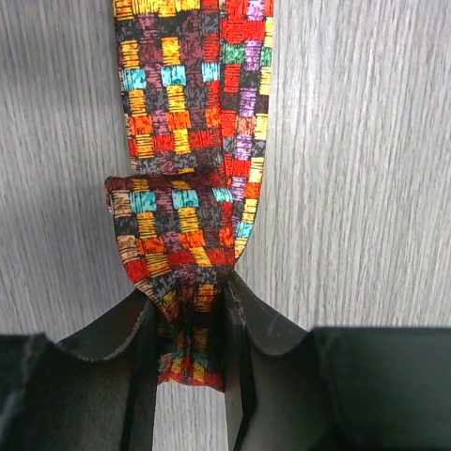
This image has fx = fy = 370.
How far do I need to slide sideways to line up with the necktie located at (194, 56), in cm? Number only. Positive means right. 0.1
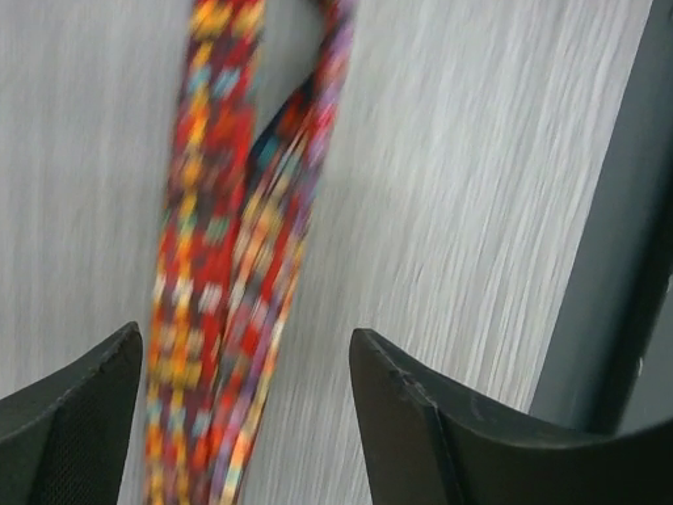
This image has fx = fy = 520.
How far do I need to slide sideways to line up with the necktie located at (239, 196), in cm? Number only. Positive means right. -0.5
